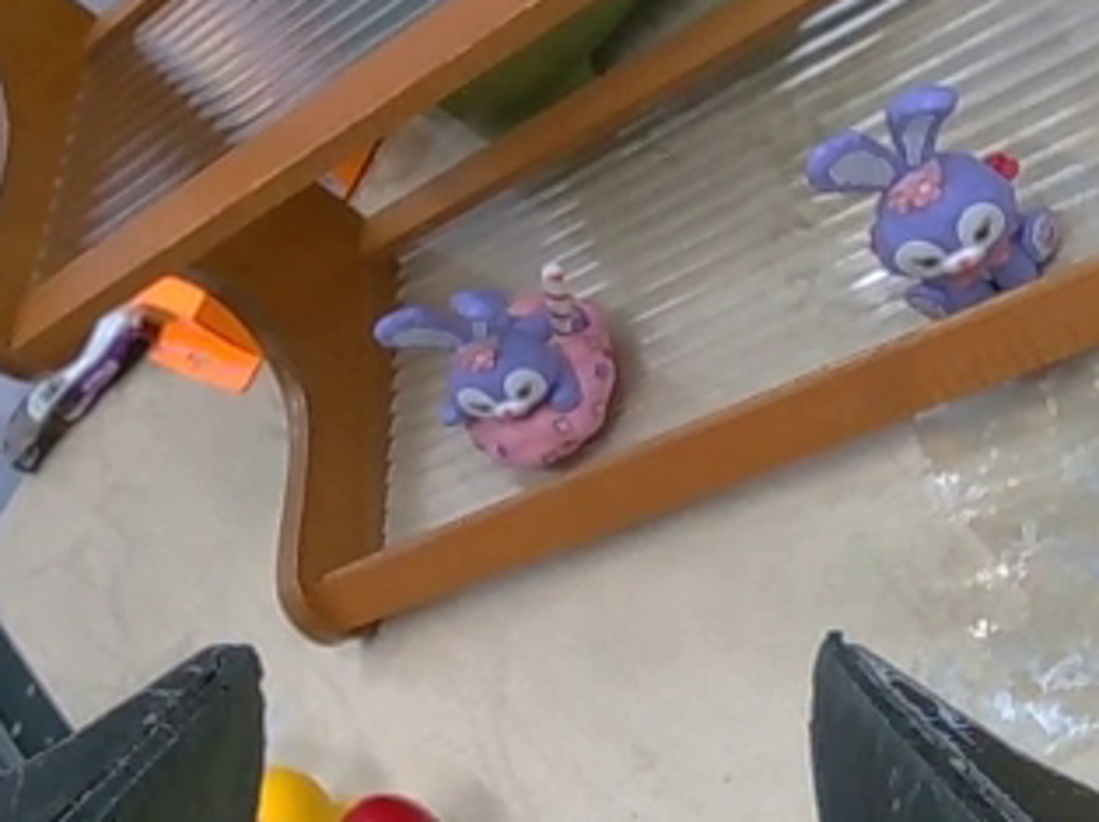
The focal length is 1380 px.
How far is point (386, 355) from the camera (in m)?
0.553
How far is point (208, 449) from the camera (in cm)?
62.9
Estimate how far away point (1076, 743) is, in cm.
32.1
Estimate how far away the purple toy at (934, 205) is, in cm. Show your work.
Physical span: about 3.9 cm
Edge pixels: (876, 253), (995, 155)
Apparent span = sqrt((995 - 876)^2 + (253 - 155)^2) = 154 px
Depth = focal length * physical span / apparent span = 1380 * 3.9 / 154 = 34.9 cm
